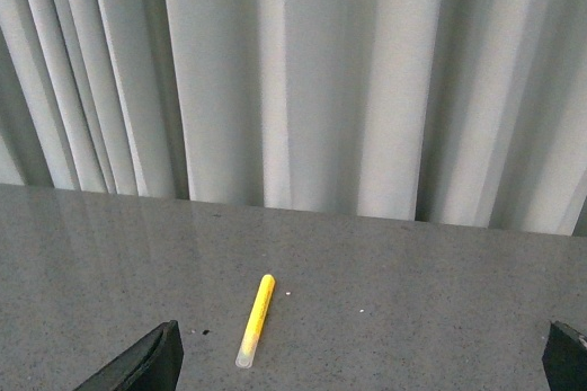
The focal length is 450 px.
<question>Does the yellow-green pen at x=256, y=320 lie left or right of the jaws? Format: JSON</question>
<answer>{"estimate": "left"}</answer>
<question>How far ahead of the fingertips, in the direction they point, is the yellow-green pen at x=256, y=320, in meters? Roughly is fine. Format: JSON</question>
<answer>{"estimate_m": 0.28}</answer>
